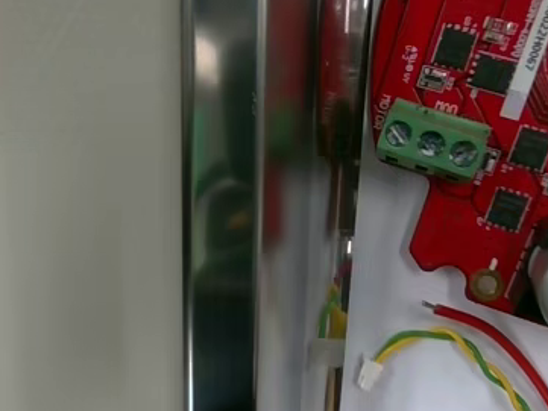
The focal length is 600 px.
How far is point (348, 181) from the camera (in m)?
0.109
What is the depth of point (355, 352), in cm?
11.8
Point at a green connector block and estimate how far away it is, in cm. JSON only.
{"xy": [406, 134], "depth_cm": 9.0}
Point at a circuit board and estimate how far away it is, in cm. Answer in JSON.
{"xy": [465, 73], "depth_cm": 9.8}
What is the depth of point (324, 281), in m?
0.113
